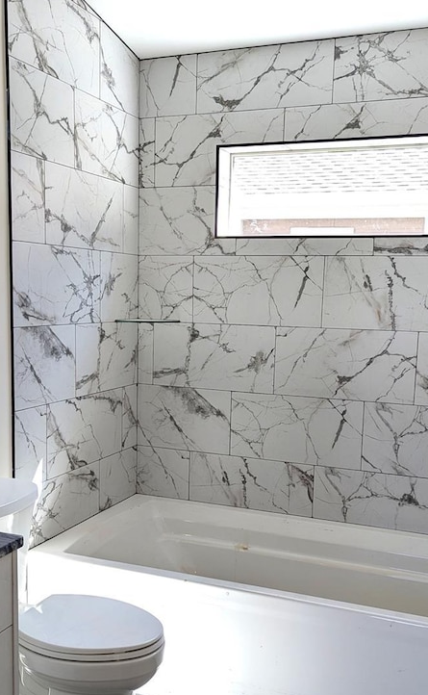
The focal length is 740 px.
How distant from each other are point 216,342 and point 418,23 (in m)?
1.66

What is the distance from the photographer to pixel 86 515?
132 inches

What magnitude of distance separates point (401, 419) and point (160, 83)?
6.59ft

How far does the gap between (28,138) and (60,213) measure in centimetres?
34

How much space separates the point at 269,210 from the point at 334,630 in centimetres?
199

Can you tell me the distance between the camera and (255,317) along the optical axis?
3.58m

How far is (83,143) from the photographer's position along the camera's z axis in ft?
10.6

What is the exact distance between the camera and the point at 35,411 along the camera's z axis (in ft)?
9.64

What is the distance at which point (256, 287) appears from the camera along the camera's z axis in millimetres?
3573

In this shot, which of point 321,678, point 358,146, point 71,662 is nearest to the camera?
point 71,662

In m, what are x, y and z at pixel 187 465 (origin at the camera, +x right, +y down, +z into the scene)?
(-0.14, 0.61, 3.75)

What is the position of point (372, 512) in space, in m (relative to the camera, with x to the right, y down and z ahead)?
(0.74, 0.77, 3.45)

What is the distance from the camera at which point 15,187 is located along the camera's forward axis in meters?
2.76

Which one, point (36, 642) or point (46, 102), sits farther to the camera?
point (46, 102)

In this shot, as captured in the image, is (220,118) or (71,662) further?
(220,118)

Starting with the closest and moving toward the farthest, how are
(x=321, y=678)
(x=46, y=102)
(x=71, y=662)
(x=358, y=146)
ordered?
(x=71, y=662)
(x=321, y=678)
(x=46, y=102)
(x=358, y=146)

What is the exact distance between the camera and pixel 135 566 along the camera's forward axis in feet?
9.21

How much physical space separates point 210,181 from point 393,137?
2.87 feet

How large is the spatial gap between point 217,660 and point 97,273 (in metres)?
1.74

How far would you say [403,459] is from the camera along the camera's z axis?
11.1 feet

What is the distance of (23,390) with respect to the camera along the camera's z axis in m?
2.85

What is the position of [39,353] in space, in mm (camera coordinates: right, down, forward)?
(-704, 26, 2948)

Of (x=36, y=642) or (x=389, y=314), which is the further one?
(x=389, y=314)
